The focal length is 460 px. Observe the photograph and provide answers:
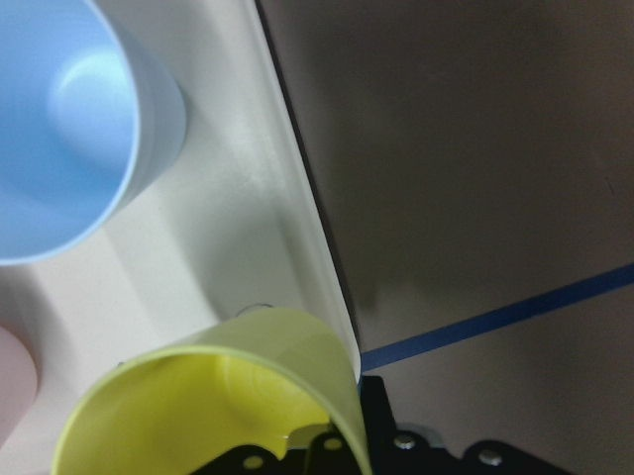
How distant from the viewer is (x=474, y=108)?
0.20 meters

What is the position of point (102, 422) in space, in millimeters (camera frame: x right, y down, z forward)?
(-67, 57, 142)

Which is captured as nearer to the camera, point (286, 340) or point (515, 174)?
point (286, 340)

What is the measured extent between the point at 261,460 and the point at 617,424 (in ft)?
0.72

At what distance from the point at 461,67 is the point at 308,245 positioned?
3.93 inches

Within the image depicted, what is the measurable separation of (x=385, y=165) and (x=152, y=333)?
13.2 centimetres

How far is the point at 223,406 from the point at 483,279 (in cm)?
13.1

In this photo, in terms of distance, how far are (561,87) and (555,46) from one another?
1.7 centimetres

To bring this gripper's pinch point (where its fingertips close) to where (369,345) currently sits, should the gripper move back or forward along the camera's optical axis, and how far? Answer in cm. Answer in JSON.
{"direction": "forward", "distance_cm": 6.2}

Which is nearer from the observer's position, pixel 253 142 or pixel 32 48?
pixel 32 48

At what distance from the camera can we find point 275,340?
149 millimetres

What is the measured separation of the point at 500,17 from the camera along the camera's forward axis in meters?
0.19

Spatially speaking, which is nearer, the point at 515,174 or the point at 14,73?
the point at 14,73

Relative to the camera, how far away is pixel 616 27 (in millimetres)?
192

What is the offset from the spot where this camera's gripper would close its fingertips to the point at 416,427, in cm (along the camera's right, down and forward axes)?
(3.3, 3.2, 5.8)

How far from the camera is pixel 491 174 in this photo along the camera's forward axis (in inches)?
8.07

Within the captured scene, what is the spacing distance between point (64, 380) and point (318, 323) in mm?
126

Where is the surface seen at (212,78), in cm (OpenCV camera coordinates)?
(-4.3, -6.5, 18.6)

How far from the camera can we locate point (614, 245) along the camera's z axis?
0.21m

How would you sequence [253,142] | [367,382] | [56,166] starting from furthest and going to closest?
1. [253,142]
2. [56,166]
3. [367,382]

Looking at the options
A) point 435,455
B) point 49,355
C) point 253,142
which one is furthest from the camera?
point 49,355

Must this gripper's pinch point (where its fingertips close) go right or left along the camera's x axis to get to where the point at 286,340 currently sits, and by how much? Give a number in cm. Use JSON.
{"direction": "left", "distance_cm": 2.3}

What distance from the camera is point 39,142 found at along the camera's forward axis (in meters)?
0.17

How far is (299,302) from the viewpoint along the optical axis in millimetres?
211

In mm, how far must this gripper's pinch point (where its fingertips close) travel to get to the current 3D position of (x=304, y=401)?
41

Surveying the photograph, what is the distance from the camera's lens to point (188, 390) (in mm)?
181

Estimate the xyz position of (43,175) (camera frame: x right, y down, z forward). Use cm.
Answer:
(-9.8, -2.3, 16.3)
